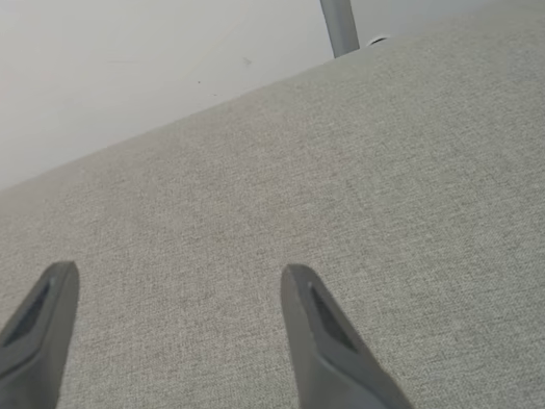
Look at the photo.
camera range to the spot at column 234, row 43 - 62.8 centimetres
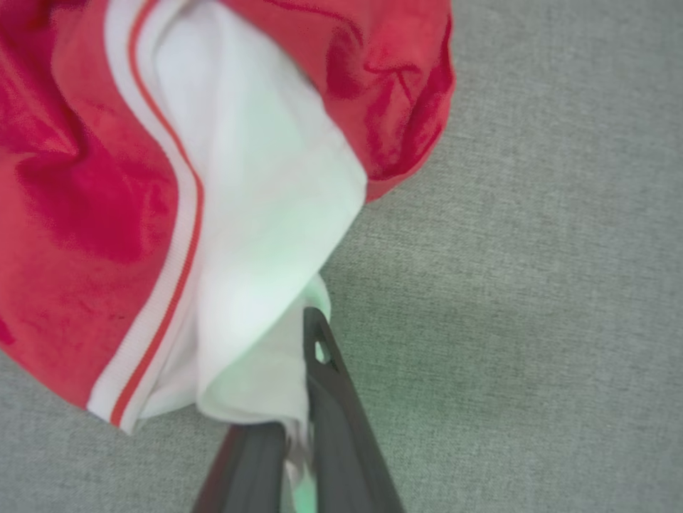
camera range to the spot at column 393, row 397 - 12.8 centimetres
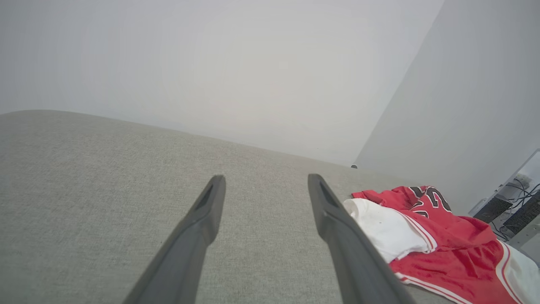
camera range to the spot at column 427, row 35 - 61.6 centimetres
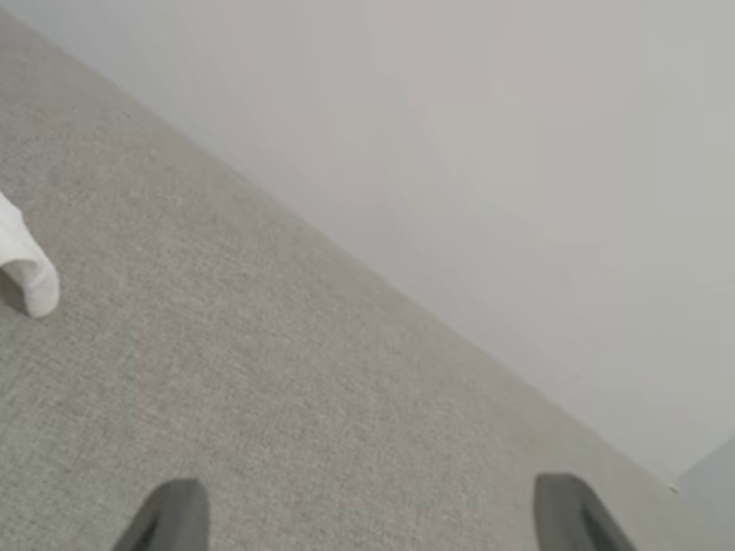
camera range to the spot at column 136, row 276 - 30.3 centimetres
